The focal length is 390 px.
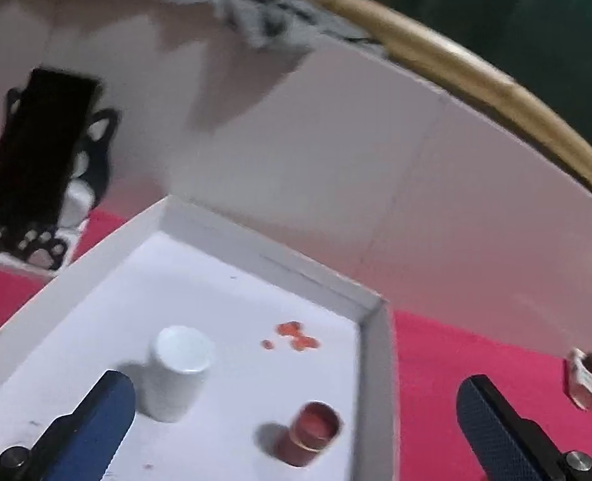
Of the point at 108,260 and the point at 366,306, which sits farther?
the point at 366,306

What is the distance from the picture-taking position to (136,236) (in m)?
0.34

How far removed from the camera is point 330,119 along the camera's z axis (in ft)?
1.16

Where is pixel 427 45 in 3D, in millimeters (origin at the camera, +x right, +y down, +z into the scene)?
(133, -203, 349)

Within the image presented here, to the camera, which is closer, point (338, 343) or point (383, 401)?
point (383, 401)

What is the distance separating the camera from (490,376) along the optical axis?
41.1cm

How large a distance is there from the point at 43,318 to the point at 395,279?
0.36 metres

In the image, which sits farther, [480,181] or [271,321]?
[480,181]

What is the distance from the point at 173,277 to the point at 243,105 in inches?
6.67

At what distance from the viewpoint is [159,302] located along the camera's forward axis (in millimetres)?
308

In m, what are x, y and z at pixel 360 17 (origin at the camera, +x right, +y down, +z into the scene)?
(0.062, -0.220, 0.334)

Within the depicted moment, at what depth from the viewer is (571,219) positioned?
16.29 inches

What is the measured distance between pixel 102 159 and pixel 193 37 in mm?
137

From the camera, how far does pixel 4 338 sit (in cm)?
17.6

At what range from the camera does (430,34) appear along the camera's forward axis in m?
0.35

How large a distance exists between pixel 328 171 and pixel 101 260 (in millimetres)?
224

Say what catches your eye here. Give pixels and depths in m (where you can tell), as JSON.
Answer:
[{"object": "white backboard", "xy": [427, 188], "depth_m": 0.389}, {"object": "shallow white tray", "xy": [379, 428], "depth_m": 0.256}, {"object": "white cup", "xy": [178, 381], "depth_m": 0.193}, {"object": "small red cylindrical container", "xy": [313, 431], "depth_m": 0.213}, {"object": "pink-covered table", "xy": [477, 365]}]

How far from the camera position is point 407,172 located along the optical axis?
0.38 m
